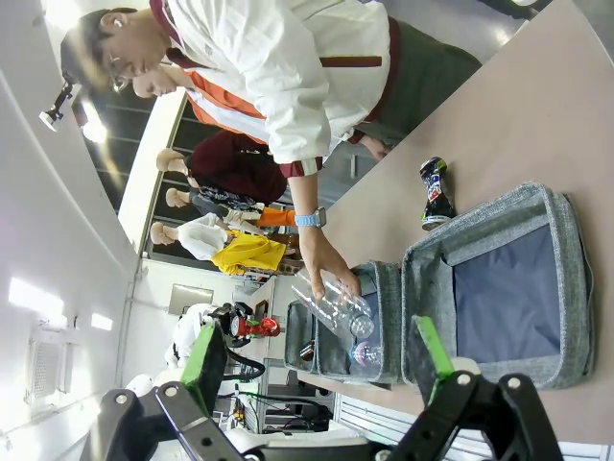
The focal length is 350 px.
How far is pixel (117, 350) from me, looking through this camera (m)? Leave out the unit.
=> 4.469
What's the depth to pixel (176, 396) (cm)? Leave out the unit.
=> 10.1
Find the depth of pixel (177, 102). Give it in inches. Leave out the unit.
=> 217.1
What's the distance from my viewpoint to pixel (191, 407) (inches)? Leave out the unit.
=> 3.8
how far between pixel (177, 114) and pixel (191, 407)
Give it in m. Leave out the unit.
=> 6.230
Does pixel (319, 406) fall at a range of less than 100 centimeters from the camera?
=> No.
